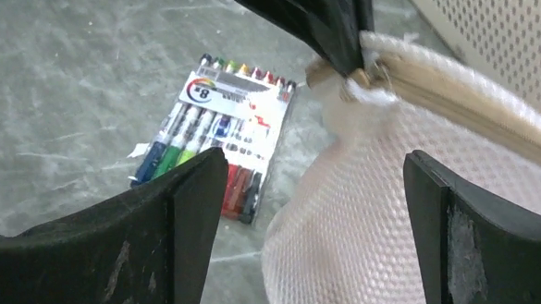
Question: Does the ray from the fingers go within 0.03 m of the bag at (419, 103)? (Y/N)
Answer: N

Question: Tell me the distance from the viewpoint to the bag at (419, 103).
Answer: 0.165 m

